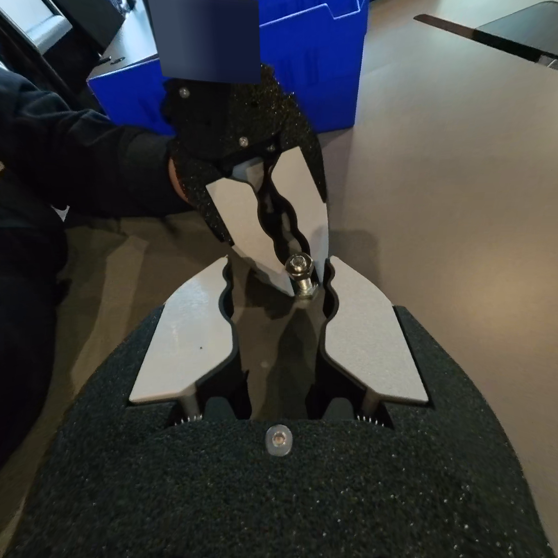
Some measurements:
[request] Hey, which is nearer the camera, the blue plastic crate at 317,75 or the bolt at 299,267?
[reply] The bolt
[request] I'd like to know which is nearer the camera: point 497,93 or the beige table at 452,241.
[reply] The beige table at 452,241
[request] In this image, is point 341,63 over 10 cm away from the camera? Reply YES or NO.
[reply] YES
